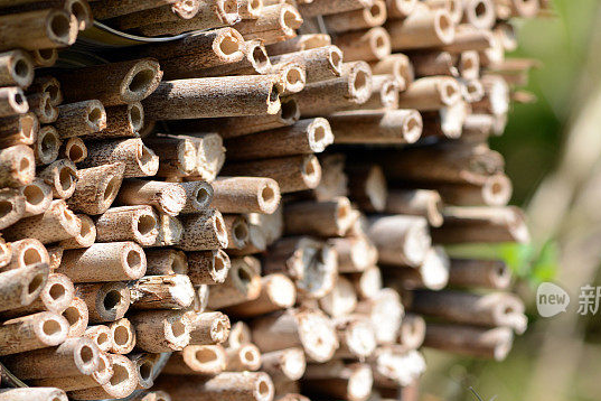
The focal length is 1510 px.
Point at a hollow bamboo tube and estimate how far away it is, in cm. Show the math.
Position in the image: (213, 98)
Edge pixels: (143, 102), (276, 93)
Apparent size = sqrt((276 - 143)^2 + (102 - 93)^2) = 133 px
Physical size: about 3.5 cm
Distance from the camera = focal length * physical size / apparent size = 1510 * 3.5 / 133 = 39.7 cm
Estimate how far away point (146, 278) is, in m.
0.391
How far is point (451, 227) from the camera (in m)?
0.510
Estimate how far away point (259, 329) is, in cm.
44.2
